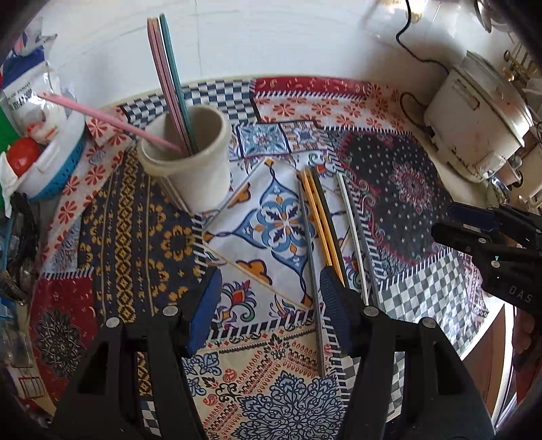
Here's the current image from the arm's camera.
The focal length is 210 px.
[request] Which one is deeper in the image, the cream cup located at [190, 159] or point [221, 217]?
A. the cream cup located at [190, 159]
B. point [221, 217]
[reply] B
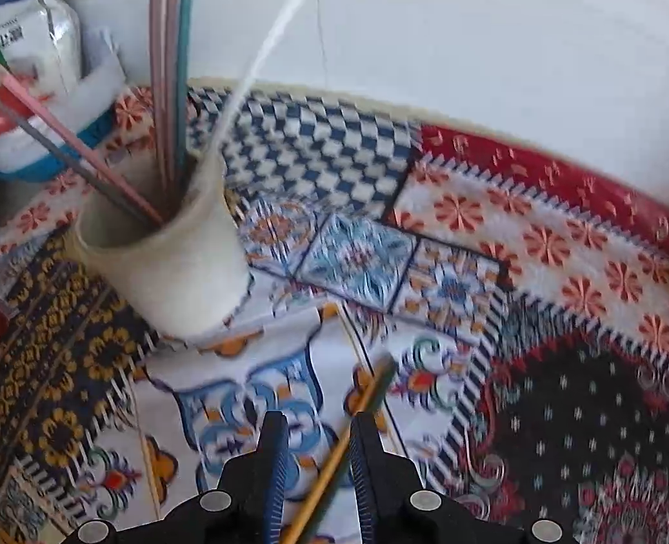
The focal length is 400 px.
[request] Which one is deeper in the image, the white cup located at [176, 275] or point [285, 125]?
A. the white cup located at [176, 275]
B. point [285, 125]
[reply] B
